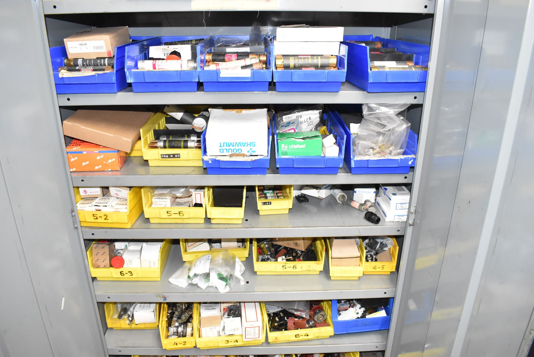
Question: Identify the one closer to the camera: the blue plastic bin located at (92, 80) or the plastic bag of parts located at (211, 271).
Answer: the blue plastic bin

Question: Could you tell me whether the blue plastic bin located at (92, 80) would fit into a gap 0.08 m wide?
Answer: no

Question: Where along the depth axis is the white gould shawmut box located at (237, 132), counting from the camera?
Answer: 1.2 m

